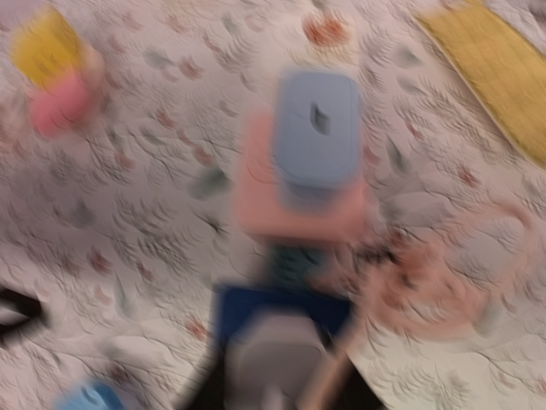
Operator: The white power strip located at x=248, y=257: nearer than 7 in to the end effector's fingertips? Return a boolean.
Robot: true
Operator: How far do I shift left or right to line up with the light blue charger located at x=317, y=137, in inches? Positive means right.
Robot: 0.5
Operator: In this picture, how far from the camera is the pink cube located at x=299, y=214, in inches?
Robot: 4.8
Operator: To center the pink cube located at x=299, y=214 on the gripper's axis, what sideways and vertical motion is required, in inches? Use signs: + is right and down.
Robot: [0.4, -1.2]
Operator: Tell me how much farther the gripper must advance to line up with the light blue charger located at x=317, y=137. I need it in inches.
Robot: 0.9
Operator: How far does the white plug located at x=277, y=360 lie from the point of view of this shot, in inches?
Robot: 2.7
